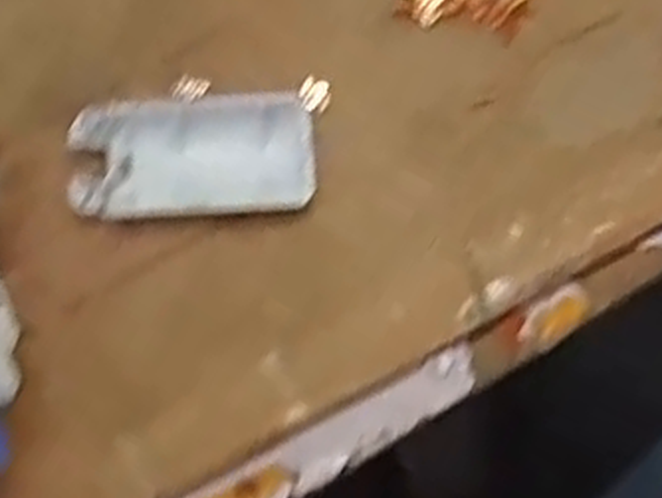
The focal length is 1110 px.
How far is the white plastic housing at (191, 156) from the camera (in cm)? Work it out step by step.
Edges: (70, 181), (316, 167)
Physical size ≈ 9.9 cm
Apparent size = sqrt((316 - 70)^2 + (181 - 167)^2) = 246 px
Depth = focal length * physical size / apparent size = 1110 * 9.9 / 246 = 44.7 cm
